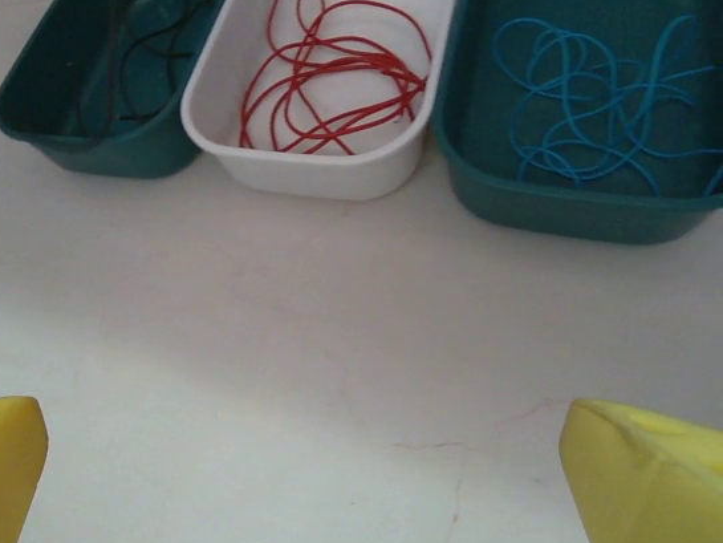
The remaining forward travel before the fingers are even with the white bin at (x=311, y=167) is 226 millimeters.
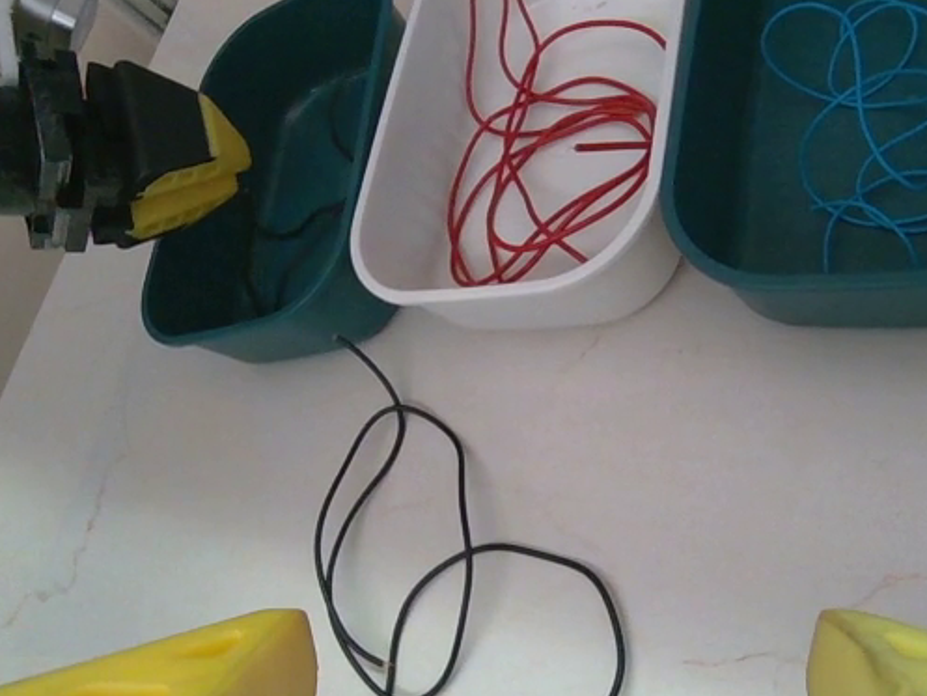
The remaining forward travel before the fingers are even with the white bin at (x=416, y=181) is 334 millimeters.
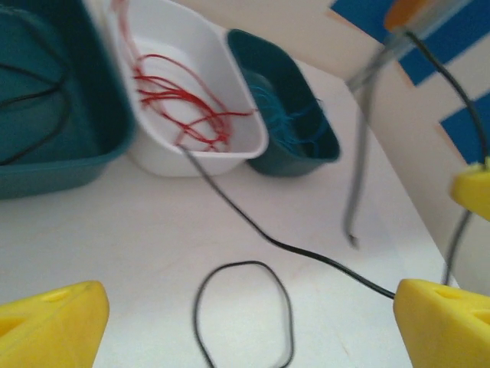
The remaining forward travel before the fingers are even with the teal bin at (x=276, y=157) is 294 millimeters.
